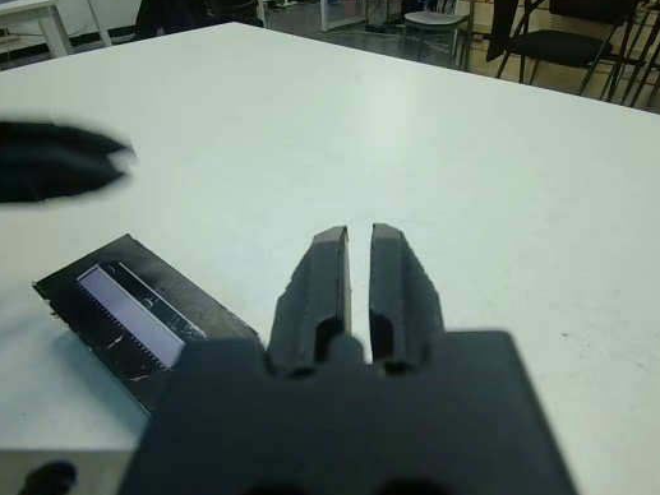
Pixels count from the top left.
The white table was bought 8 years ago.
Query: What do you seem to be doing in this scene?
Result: Possibly handling a flat black object
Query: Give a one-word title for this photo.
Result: Tabletop
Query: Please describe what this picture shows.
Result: Your dark gripper jaws are over a white table with a flat black object bearing a pale strip on the left, and chairs stand in the background.
Query: Less than 40cm from the camera: is that where pixel column 239, row 95 is?
Result: Nope.
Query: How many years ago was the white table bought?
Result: 8 years ago
